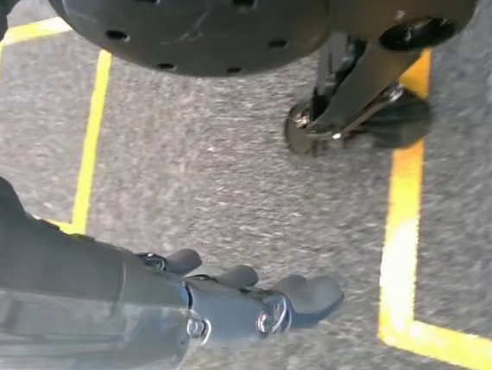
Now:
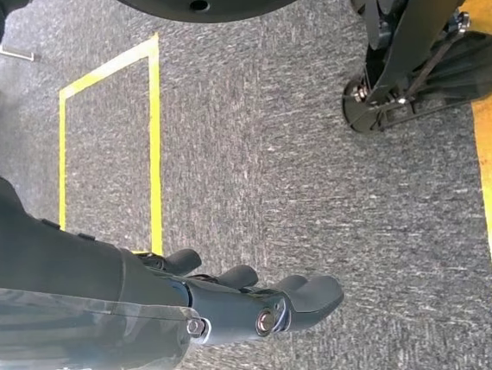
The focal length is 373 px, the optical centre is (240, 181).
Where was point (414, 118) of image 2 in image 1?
[345, 152]
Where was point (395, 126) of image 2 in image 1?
[327, 155]
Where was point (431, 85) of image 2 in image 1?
[364, 127]
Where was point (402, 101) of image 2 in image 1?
[337, 136]
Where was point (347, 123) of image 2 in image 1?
[286, 141]
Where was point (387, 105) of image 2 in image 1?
[324, 136]
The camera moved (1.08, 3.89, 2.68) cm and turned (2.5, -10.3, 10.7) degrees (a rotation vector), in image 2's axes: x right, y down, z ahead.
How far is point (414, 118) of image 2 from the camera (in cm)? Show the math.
Match in image 1: (345, 152)
Lens distortion: small
Corrected for the turn = (345, 152) rotated by (-2.5, 10.3, -10.7) degrees = (415, 140)
Parallax in y = 140 - 118 = 22 px
Pixels from centre = 140 - 181 = -41 px
Depth = (focal length × move down - pixels from centre × move ahead) / parallax = (373 × 3.89 - (-41) × 2.68) / 22 = (1450.97 - (-109.88)) / 22 = 1560.85 / 22 = 70.9 cm
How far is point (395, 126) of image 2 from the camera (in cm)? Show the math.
Match in image 1: (327, 155)
Lens distortion: small
Corrected for the turn = (327, 155) rotated by (-2.5, 10.3, -10.7) degrees = (395, 147)
Parallax in y = 147 - 126 = 21 px
Pixels from centre = 147 - 181 = -34 px
Depth = (focal length × move down - pixels from centre × move ahead) / parallax = (373 × 3.89 - (-34) × 2.68) / 21 = (1450.97 - (-91.12)) / 21 = 1542.09 / 21 = 73.4 cm
